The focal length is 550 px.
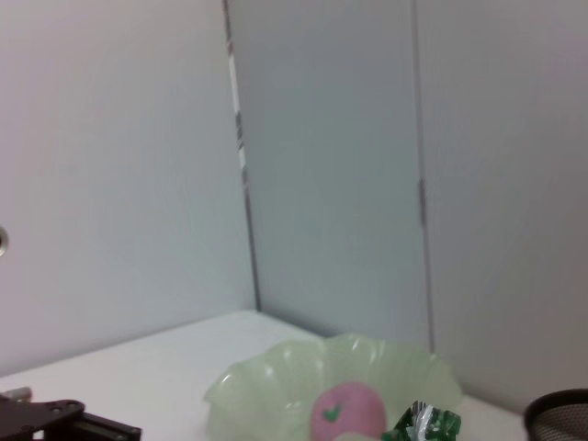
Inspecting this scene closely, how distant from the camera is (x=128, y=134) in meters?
0.804

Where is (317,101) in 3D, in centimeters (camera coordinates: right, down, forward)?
(2.2, -15.3, 70.7)

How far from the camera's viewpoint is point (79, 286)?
796mm

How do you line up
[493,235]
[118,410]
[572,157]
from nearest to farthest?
[572,157] < [493,235] < [118,410]

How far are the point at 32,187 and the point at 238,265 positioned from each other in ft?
1.077

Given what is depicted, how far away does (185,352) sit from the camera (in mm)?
761

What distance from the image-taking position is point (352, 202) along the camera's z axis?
68.1cm

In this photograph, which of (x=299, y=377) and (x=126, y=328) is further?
(x=126, y=328)

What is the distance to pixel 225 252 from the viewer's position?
0.905 m

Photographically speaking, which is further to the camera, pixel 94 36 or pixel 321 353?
pixel 94 36

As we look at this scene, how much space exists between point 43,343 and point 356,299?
440 millimetres

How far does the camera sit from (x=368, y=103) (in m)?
0.625

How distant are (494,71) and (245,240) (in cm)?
53.2

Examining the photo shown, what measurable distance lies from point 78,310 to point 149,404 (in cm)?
25.2

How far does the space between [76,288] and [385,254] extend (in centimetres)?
44.5

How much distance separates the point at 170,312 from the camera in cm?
87.0

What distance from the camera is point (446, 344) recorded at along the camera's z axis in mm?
583

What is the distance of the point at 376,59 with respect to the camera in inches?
23.74

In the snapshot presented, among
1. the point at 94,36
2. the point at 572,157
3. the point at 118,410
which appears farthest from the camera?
the point at 94,36

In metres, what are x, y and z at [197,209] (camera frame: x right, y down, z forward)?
(-0.160, -0.020, 0.872)

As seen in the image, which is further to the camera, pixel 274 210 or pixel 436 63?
pixel 274 210

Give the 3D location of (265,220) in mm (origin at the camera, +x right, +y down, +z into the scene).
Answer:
(-56, -3, 880)

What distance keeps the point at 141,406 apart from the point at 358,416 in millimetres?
273
